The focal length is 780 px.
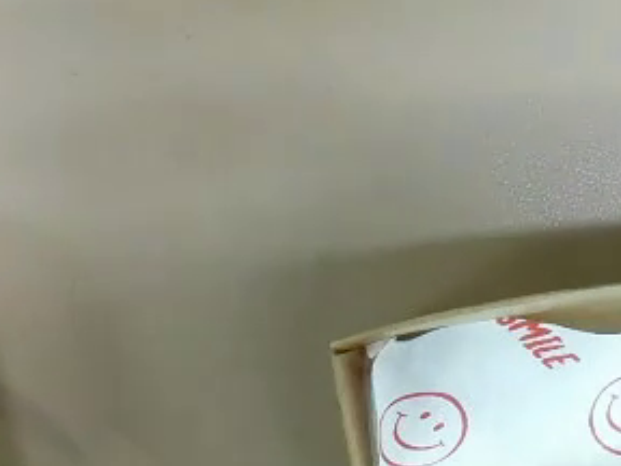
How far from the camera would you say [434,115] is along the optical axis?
0.144 metres

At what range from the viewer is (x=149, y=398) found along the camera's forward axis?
0.153 m

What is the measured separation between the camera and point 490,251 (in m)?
0.146

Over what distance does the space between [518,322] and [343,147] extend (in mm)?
46

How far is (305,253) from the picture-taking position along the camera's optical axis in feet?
0.485

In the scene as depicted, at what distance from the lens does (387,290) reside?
14.8 centimetres

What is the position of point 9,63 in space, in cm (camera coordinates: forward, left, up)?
(14.5, 5.9, 3.5)

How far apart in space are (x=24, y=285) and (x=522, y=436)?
0.103 metres

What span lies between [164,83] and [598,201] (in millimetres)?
85

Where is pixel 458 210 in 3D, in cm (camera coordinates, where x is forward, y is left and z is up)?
(14.5, -2.8, 0.5)

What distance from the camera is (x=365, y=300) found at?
14.8 centimetres

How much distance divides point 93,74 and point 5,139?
0.022 m

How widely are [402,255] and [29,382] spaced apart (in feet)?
0.264

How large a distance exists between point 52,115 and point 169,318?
0.151 ft

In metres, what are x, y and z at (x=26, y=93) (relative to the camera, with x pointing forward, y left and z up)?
(0.146, 0.055, 0.028)

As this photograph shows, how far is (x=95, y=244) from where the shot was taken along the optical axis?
0.489 feet

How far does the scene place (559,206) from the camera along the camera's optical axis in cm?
14.5

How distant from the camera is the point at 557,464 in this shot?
0.143m
